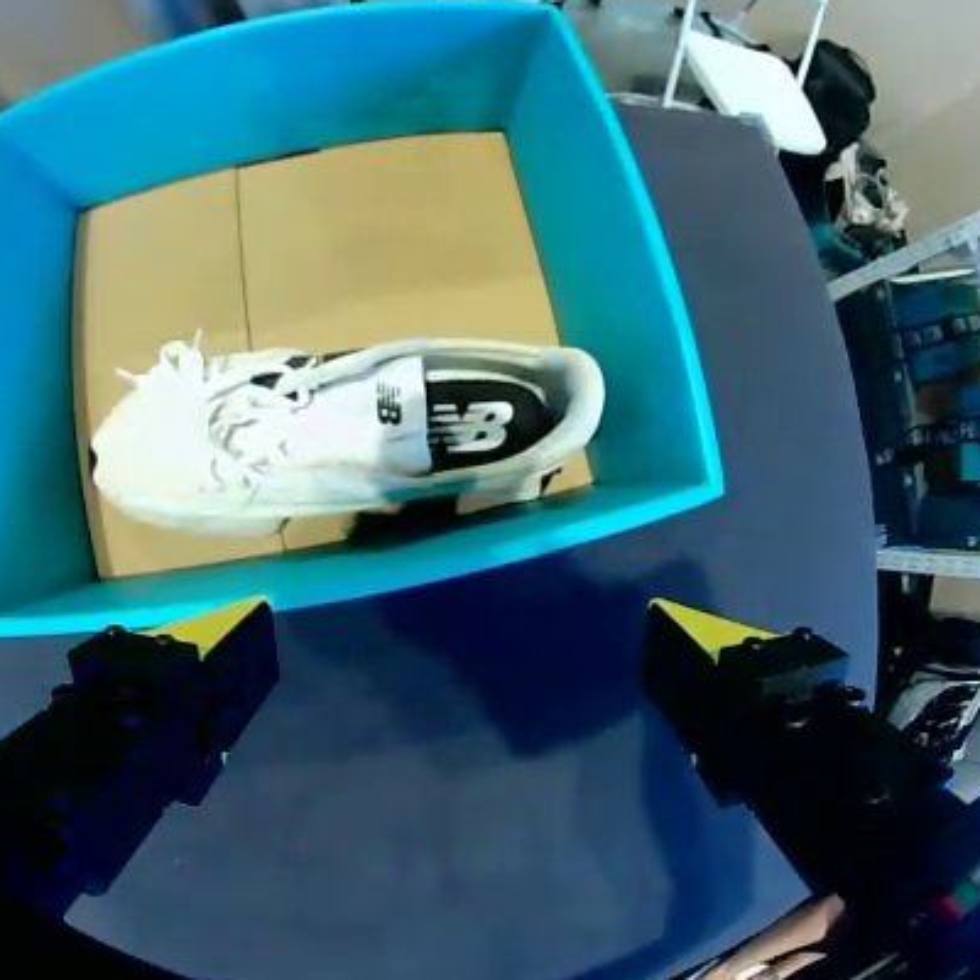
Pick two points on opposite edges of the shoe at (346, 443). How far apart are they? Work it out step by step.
True size ≈ 7.7 cm
Opposite edges: (345, 354), (347, 513)
Size in pixels = sqrt((347 - 345)^2 + (513 - 354)^2) = 159 px
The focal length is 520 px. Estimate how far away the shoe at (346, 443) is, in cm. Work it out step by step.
Depth = focal length * true size / size in pixels = 520 * 7.7 / 159 = 25.2 cm
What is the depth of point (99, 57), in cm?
96.1
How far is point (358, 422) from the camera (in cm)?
22.8
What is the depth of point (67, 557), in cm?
25.1
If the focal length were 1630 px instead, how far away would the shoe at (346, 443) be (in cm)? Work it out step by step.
Depth = focal length * true size / size in pixels = 1630 * 7.7 / 159 = 78.9 cm
